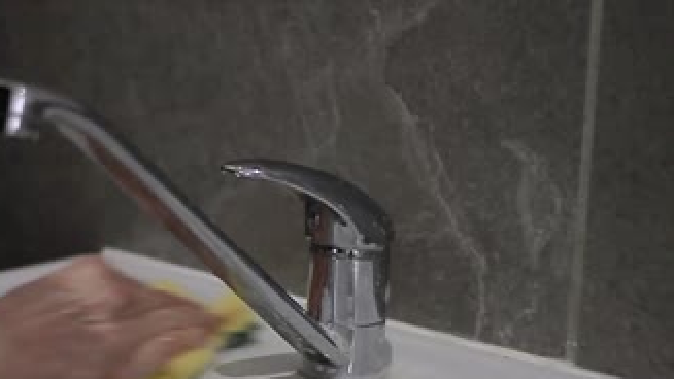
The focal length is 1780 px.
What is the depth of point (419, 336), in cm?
103.0
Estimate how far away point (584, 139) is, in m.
0.944
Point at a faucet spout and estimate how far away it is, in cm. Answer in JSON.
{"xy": [170, 209], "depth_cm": 92.9}
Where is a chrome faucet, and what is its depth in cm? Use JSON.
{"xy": [328, 233], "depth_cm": 95.6}
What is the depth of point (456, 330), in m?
1.019
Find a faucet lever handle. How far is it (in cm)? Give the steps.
Location: (326, 204)
Endpoints: (229, 161), (390, 242)
Size in the image = √((390 − 229)² + (242 − 161)²) = 180 px
Real size ≈ 9.6 cm
Distance = focal length × real size ÷ size in the image = 1780 × 9.6 ÷ 180 = 94.9 cm
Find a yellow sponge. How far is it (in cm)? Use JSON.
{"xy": [205, 355], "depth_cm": 100.9}
